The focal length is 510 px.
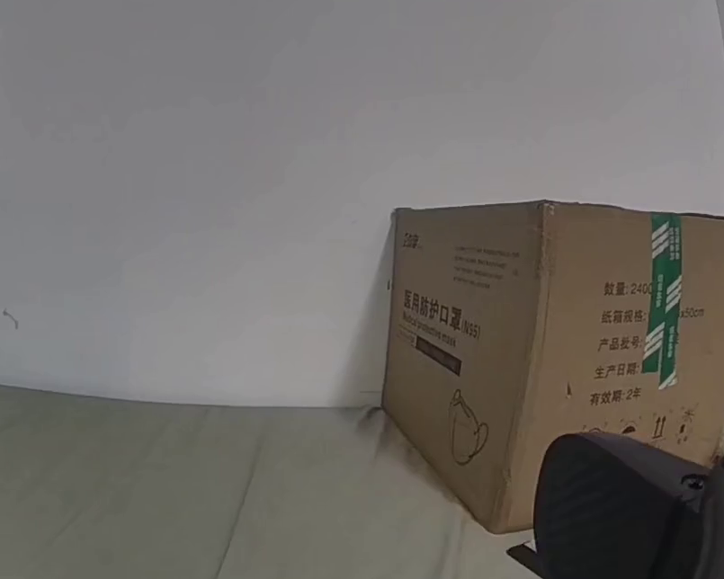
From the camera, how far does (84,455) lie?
0.79 m

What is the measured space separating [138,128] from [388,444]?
0.90 m

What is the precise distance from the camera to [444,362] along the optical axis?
97.7 cm

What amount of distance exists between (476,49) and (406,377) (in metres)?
0.86

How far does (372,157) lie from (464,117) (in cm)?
28.0

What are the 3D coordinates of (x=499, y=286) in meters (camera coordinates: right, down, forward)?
(0.216, -0.001, 0.797)

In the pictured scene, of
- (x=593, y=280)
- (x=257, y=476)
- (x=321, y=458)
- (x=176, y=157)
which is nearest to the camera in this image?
(x=593, y=280)

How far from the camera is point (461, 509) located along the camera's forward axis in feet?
2.64

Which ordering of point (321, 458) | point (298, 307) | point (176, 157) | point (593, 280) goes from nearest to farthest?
point (593, 280) → point (321, 458) → point (176, 157) → point (298, 307)

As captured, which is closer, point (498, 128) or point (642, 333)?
point (642, 333)

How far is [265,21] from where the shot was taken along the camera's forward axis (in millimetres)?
1109

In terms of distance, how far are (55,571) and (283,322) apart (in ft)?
2.62

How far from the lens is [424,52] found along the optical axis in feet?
4.04

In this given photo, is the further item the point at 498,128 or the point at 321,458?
the point at 498,128

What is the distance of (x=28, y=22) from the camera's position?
36.80 inches

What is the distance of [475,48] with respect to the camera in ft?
4.16

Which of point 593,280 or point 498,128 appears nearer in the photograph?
point 593,280

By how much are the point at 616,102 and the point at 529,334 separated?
1.08 m

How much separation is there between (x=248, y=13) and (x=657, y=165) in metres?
1.33

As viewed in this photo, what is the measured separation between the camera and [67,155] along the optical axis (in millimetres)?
1016

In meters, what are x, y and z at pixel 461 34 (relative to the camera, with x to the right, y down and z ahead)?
(0.295, -0.664, 1.254)

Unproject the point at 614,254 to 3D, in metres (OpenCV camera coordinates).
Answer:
(0.384, -0.039, 0.727)

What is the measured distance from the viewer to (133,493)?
0.71 meters
